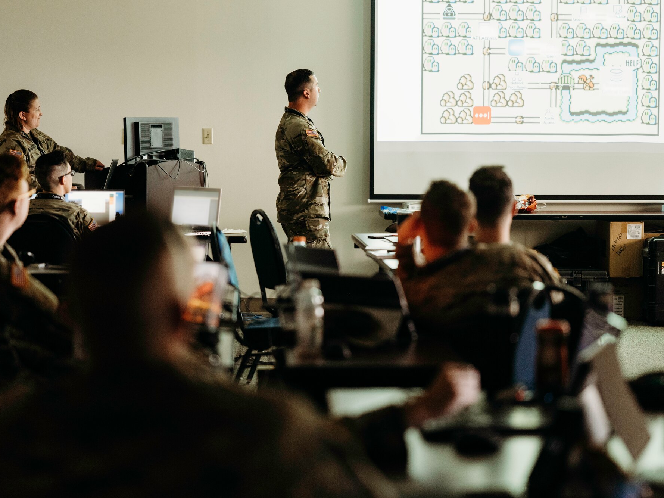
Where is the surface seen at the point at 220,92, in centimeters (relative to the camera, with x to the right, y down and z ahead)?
(-88, -124, 1073)

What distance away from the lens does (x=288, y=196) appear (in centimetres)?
862

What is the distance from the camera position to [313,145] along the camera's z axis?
323 inches

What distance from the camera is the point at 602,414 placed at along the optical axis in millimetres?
2270

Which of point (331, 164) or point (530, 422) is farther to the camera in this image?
point (331, 164)

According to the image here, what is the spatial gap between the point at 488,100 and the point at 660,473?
28.3ft

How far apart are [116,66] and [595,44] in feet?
12.3

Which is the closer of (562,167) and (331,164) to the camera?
(331,164)

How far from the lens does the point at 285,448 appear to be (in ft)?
4.08

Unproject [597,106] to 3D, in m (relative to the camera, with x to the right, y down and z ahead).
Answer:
(2.10, -1.12, 10.66)

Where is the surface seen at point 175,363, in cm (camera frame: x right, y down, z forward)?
(-16, 12, 138)

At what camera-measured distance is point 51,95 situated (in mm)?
10598

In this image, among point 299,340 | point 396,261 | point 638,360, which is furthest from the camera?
point 638,360

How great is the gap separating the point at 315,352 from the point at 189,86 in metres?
7.95

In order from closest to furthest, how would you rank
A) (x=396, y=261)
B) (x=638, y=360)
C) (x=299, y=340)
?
(x=299, y=340) → (x=396, y=261) → (x=638, y=360)

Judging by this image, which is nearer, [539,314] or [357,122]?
[539,314]

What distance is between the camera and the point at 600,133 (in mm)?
10761

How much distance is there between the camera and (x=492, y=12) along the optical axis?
10.4m

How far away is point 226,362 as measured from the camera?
3.20 metres

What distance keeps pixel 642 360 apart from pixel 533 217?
2382 millimetres

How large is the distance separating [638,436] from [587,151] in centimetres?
869

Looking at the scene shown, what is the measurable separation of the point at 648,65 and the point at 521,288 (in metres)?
7.69

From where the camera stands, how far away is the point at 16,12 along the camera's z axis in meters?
10.5
